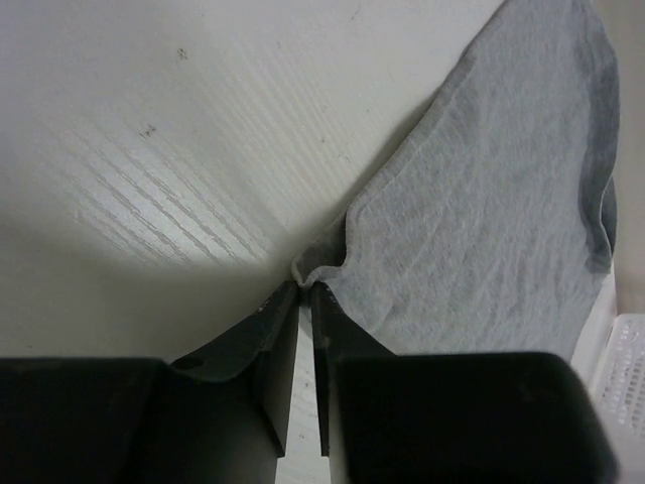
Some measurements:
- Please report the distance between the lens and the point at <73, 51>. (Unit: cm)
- Approximately 9.4 centimetres.
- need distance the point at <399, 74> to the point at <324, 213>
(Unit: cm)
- Approximately 7.6 centimetres.
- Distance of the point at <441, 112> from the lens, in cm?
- Approximately 20.2 centimetres.
